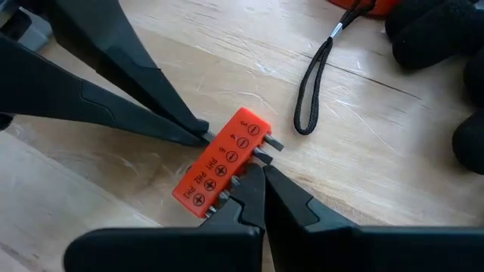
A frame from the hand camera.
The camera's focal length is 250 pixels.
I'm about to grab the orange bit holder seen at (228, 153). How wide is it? 1.7 centimeters
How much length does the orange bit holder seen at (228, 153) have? 4.9 centimeters
